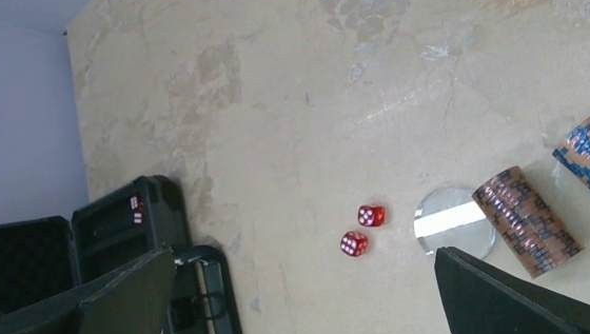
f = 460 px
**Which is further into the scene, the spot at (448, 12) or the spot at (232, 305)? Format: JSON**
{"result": "spot at (232, 305)"}

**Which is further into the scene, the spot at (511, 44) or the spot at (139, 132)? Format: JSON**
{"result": "spot at (139, 132)"}

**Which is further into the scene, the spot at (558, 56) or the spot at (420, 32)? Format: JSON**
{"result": "spot at (420, 32)"}

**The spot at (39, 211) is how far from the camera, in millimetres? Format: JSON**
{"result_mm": 729}

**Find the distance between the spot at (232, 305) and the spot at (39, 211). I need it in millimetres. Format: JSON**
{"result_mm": 395}

